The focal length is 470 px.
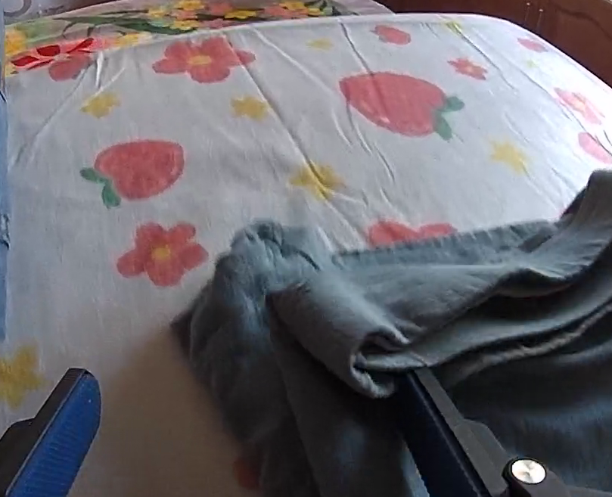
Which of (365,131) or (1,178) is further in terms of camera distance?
(365,131)

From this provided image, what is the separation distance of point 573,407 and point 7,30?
4.522ft

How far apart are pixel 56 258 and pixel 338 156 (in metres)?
0.144

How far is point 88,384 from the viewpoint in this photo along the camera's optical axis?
0.104m

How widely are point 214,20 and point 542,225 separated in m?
1.097

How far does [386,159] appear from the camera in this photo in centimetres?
23.9

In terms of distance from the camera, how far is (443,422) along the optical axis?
0.090 meters

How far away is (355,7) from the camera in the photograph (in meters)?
1.249

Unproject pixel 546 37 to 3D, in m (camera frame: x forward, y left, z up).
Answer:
(1.241, -0.781, 0.662)

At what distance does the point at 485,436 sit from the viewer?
8.4 cm

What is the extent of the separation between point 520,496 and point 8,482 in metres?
0.089

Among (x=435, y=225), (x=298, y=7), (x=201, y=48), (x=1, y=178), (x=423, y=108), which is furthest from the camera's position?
(x=298, y=7)

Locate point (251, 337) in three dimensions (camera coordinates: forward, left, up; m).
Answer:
(0.138, 0.016, -0.026)

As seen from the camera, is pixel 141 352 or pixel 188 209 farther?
pixel 188 209

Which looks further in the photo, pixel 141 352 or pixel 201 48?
pixel 201 48

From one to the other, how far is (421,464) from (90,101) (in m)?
0.264

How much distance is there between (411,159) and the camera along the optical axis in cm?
24.2

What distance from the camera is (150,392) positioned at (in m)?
0.142

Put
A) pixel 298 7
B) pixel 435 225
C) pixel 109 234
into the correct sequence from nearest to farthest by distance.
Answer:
pixel 109 234 → pixel 435 225 → pixel 298 7

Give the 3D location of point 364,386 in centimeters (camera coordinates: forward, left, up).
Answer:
(10.6, -1.4, -3.2)

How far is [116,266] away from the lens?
175 mm

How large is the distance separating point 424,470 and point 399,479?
0.60 inches

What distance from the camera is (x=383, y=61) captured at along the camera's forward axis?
32.0cm
